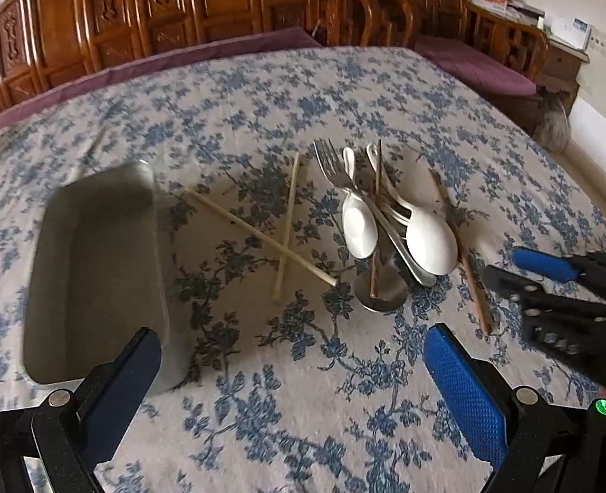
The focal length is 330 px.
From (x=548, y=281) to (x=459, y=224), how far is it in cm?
11.6

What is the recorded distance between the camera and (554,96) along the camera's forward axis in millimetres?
1147

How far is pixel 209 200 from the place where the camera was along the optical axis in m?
0.316

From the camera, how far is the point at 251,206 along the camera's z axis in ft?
1.040

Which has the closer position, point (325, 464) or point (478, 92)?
point (325, 464)

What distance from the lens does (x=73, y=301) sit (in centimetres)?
23.8

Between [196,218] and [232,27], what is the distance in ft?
3.676

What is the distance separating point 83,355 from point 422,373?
26.3 cm

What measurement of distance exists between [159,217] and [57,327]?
0.435 ft

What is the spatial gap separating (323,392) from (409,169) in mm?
267

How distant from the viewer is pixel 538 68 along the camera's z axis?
0.915 m

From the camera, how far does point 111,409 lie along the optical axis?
72 mm

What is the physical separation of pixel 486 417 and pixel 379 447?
0.143 m

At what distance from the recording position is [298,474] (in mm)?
170

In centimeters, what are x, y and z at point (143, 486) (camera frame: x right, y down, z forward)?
(-10.5, 16.3, 15.4)

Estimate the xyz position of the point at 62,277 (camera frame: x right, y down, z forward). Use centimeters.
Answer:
(-22.4, 3.1, 24.2)

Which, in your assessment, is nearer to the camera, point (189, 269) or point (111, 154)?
point (189, 269)

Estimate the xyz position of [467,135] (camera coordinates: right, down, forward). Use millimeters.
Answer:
(247, -163, 419)

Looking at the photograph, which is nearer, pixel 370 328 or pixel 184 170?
pixel 370 328

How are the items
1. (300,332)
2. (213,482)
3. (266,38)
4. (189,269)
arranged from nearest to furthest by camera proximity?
1. (213,482)
2. (300,332)
3. (189,269)
4. (266,38)

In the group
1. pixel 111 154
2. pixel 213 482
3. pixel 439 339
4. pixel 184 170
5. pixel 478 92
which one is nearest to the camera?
pixel 439 339

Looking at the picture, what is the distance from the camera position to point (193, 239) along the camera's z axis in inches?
11.37

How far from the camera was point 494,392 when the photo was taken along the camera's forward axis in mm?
70
